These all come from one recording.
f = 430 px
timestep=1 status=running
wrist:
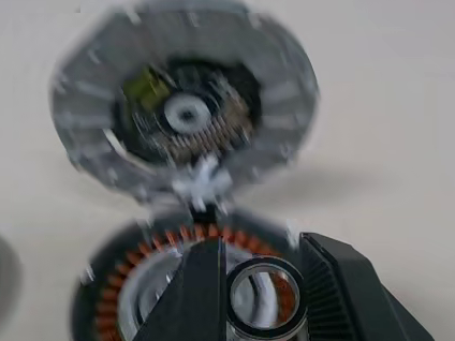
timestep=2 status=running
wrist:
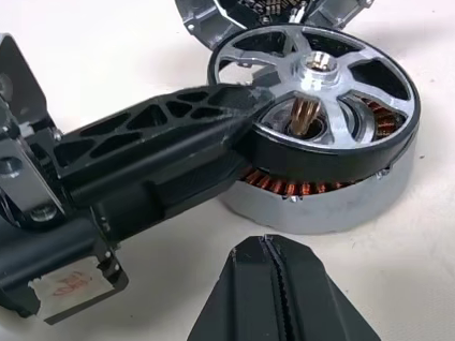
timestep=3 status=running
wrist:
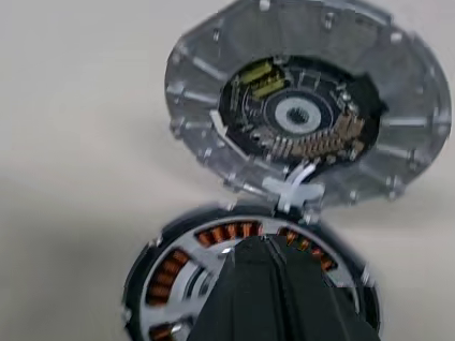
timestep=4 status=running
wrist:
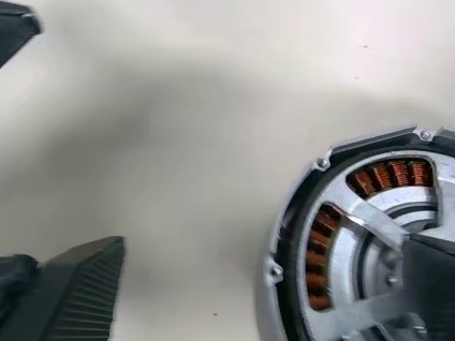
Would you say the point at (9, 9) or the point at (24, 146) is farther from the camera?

The point at (24, 146)

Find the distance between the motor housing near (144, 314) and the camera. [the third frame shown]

Approximately 14.9 cm

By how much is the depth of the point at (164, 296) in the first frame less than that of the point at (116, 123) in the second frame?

5.2 cm

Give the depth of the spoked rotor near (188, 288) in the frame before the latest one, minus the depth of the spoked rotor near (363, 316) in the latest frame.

6.1 cm

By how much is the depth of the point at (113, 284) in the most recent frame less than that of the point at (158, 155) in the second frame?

2.9 cm

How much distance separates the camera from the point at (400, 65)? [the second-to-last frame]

Approximately 12.8 cm

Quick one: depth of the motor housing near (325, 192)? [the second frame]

Approximately 16.4 cm

